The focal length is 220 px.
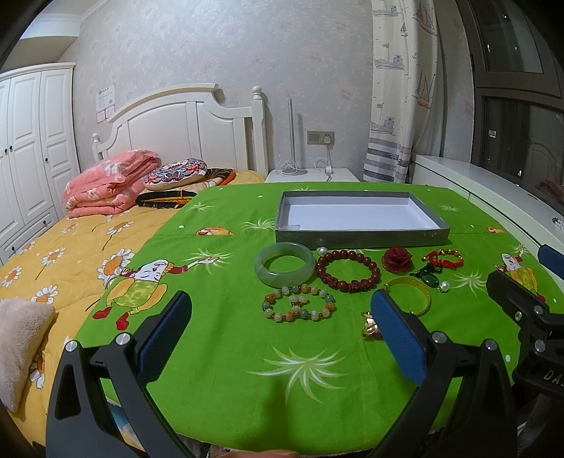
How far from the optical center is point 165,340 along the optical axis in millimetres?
77

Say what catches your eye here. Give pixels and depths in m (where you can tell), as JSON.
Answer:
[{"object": "dark red bead bracelet", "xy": [348, 270]}, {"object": "shallow grey box", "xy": [363, 237], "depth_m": 0.298}, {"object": "jade bangle", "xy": [284, 267]}, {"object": "multicolour bead bracelet", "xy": [299, 305]}, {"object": "gold ring", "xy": [371, 328]}, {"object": "red cord bracelet", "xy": [443, 258]}]

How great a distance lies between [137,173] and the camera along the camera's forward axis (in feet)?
3.717

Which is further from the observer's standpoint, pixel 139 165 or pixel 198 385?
pixel 139 165

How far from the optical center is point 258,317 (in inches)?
8.51

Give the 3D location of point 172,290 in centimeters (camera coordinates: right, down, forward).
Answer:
(-14.4, 7.7, 25.4)

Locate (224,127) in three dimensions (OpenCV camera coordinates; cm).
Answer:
(-37.0, -67.8, 125.6)

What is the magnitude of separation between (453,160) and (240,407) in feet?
4.033

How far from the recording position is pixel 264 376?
0.514 feet

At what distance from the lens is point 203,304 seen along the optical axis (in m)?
0.234

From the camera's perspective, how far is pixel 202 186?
40.76 inches

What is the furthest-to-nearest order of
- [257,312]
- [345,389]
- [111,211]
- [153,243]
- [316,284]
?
[111,211] → [153,243] → [316,284] → [257,312] → [345,389]

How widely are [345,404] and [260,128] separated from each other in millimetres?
1369

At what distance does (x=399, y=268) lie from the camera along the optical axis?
25.5 cm

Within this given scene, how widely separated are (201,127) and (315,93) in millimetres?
770

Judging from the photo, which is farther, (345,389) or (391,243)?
(391,243)

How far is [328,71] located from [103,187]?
1542mm

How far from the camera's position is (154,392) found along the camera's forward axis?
132mm
